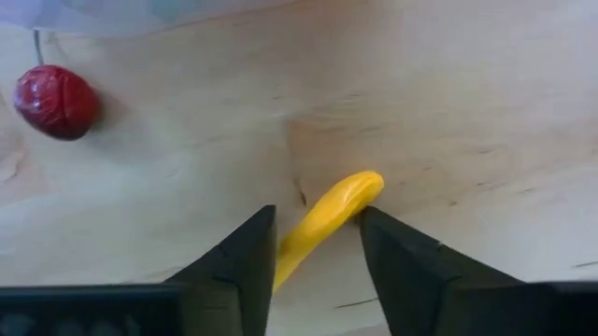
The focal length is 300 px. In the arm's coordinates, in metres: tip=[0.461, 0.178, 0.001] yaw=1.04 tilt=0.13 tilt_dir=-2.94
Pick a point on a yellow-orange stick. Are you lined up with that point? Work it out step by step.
Yellow-orange stick: at (329, 217)
Spot straight below the gripper: (327, 219)
Error right in the picture ≈ 0.000 m
Error up in the picture ≈ 0.004 m
Picture right, in the arm's axes = (cos(yaw), sin(yaw)) = (cos(1.04), sin(1.04)) = (0.506, 0.862)
Picture up, in the arm's axes = (-sin(yaw), cos(yaw)) = (-0.862, 0.506)
Move = error right × picture right + error up × picture up = 0.000 × (0.506, 0.862) + 0.004 × (-0.862, 0.506) = (-0.003, 0.002) m
Goal = tip + move = (0.461, 0.178) + (-0.003, 0.002) = (0.458, 0.180) m
Distance to move = √((-0.003)² + 0.002²) = 0.004 m
Lined up (within 0.02 m)? 0.004 < 0.02, so yes
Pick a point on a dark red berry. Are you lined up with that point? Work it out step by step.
Dark red berry: at (56, 101)
Spot straight below the gripper: (327, 219)
Error right in the picture ≈ -0.085 m
Error up in the picture ≈ 0.042 m
Picture right, in the arm's axes = (cos(yaw), sin(yaw)) = (cos(1.04), sin(1.04)) = (0.506, 0.862)
Picture up, in the arm's axes = (-sin(yaw), cos(yaw)) = (-0.862, 0.506)
Move = error right × picture right + error up × picture up = -0.085 × (0.506, 0.862) + 0.042 × (-0.862, 0.506) = (-0.079, -0.052) m
Goal = tip + move = (0.461, 0.178) + (-0.079, -0.052) = (0.382, 0.126) m
Distance to move = √((-0.079)² + (-0.052)²) = 0.095 m
Lined up (within 0.02 m)? 0.095 ≥ 0.02, so no
